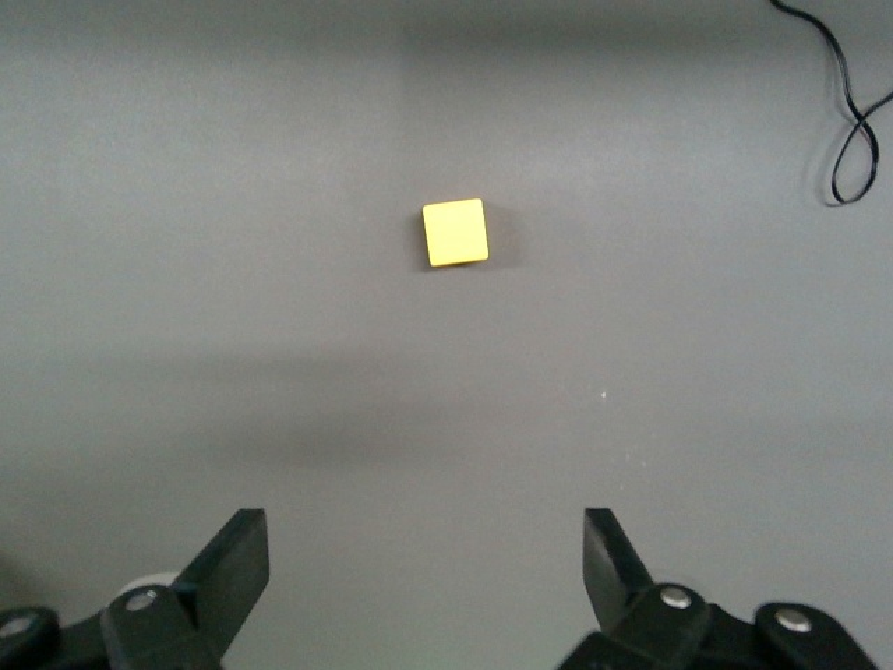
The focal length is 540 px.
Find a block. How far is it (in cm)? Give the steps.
Pixel: (454, 233)
Edge pixels: (451, 202), (460, 265)
Span in pixels = sqrt((460 - 451)^2 + (265 - 202)^2) = 64 px
Physical span ≈ 5.3 cm
Distance = focal length * physical span / span in pixels = 540 * 5.3 / 64 = 44.7 cm
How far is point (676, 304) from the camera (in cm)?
51.3
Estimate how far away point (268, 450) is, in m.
0.556
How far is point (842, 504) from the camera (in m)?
0.558
